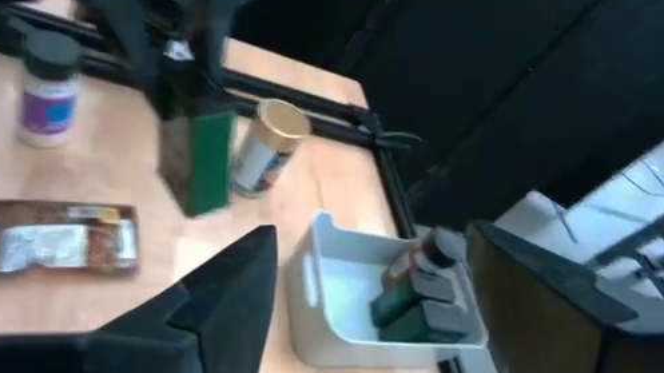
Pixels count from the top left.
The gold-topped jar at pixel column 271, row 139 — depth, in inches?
17.9 in or so.
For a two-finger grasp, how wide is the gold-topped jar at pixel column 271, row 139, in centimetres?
That'd be about 5.5 cm.
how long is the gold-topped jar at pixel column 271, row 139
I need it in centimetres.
Roughly 11.5 cm at its longest.
